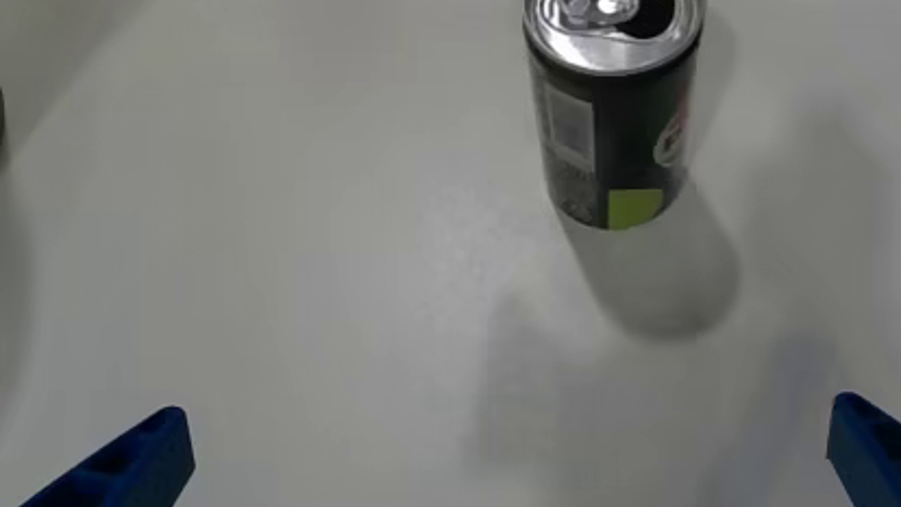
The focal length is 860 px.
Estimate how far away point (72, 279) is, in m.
0.337
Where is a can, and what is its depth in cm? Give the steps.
Position in the image: (610, 42)
Opposite edges: (532, 79), (690, 79)
Size in pixels = 690 - 532 = 158 px
Actual size ≈ 4.6 cm
Distance = focal length · actual size / size in pixels = 860 · 4.6 / 158 = 25.0 cm
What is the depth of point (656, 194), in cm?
29.9
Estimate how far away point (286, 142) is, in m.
0.356
